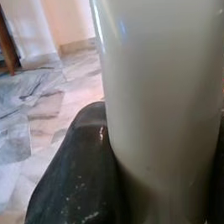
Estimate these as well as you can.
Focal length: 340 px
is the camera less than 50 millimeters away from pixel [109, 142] no
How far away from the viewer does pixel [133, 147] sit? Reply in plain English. The estimated depth of pixel [133, 147] from the camera is 63 millimeters.
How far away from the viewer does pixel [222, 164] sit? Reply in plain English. In camera coordinates, pixel [222, 164] has a depth of 65 millimeters.
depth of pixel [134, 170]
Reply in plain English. The camera sees pixel [134, 170] at a depth of 65 millimeters.
